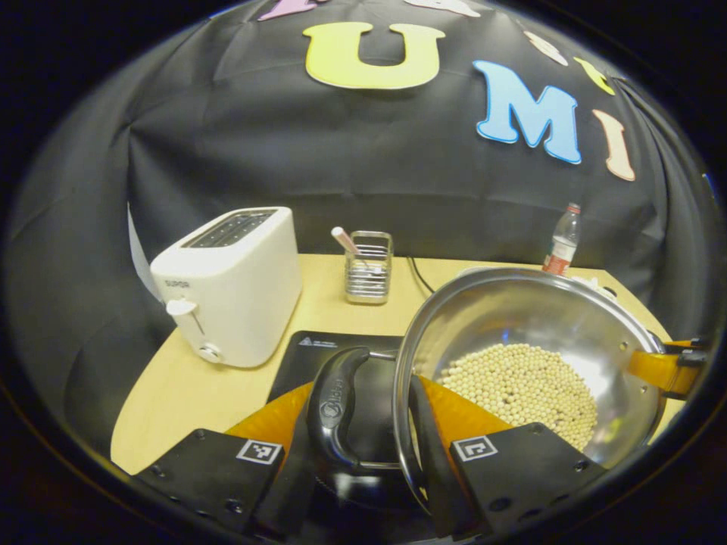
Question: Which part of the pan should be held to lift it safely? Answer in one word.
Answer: Handle

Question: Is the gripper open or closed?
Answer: Partly open, around the handle

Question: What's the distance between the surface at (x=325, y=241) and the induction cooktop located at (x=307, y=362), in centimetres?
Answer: About 40.1 cm

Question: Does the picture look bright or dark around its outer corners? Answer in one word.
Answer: Dark

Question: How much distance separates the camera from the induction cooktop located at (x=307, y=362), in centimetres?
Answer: About 23.9 cm

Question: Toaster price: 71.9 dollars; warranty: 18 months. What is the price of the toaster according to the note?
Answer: The toaster's price is 71.9 dollars.

